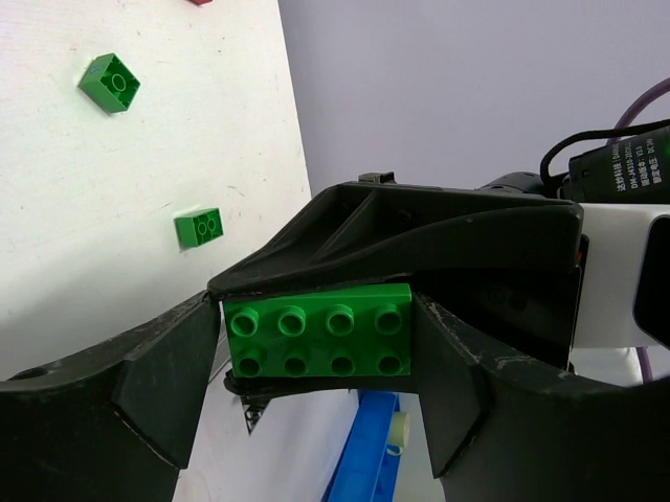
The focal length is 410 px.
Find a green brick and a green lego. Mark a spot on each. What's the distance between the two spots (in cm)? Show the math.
Green brick: at (350, 332), depth ≈ 13.3 cm
Green lego: at (108, 83), depth ≈ 32.3 cm
Gap in the image plane ≈ 24.3 cm
Depth gap = 32.3 - 13.3 = 19.0 cm
Distance = sqrt(gap in the image plane^2 + depth gap^2) = sqrt(24.3^2 + 19.0^2) = 30.8 cm
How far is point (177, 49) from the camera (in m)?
0.42
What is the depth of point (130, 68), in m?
0.37
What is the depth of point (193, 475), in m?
0.44
